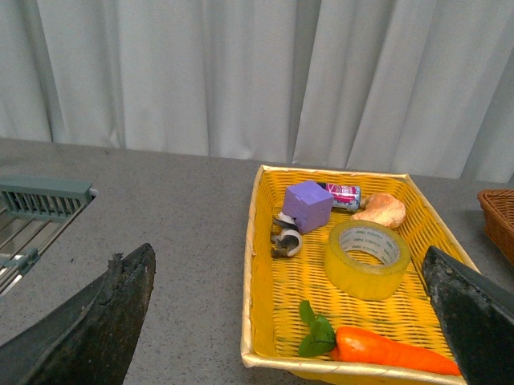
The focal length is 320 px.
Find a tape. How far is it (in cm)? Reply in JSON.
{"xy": [365, 281], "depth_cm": 40.8}
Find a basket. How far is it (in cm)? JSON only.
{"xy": [496, 202], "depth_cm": 57.2}
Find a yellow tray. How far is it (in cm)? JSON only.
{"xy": [277, 284], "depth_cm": 43.7}
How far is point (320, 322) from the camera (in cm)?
33.4
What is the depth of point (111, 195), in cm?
61.3
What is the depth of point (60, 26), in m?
0.627
